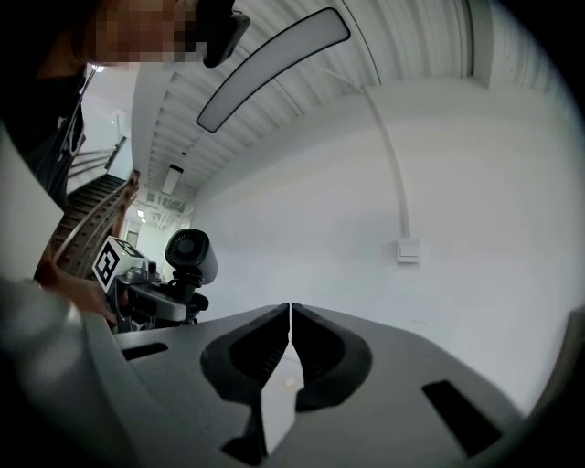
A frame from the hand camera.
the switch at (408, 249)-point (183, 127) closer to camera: The switch at (408, 249).
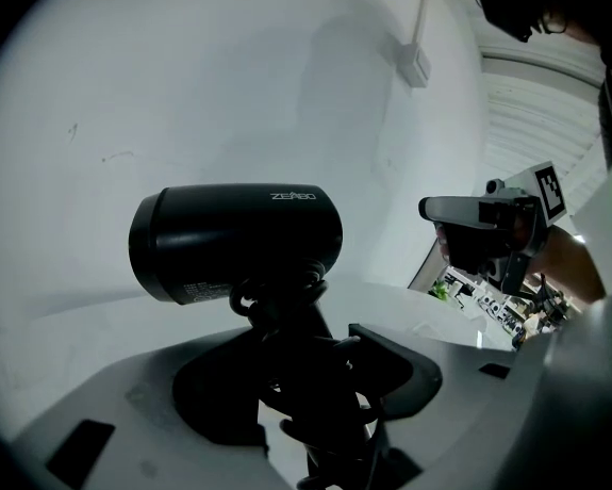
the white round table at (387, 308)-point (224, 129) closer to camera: Point (224, 129).
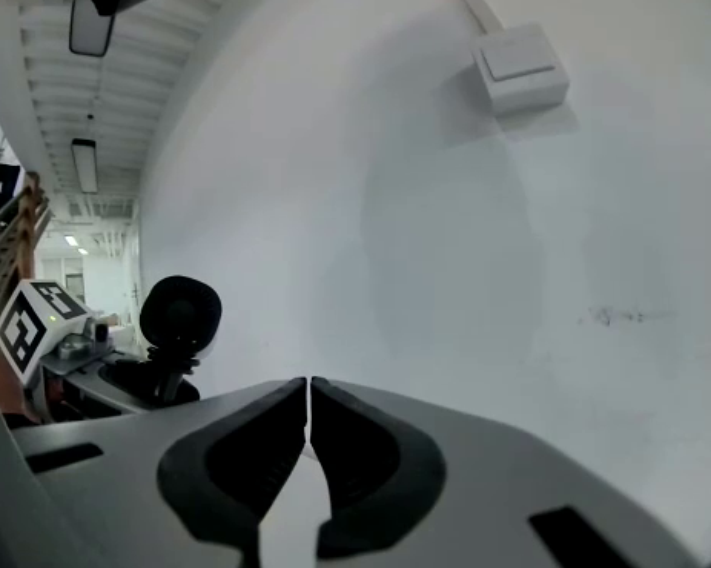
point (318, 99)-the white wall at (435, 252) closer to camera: The white wall at (435, 252).
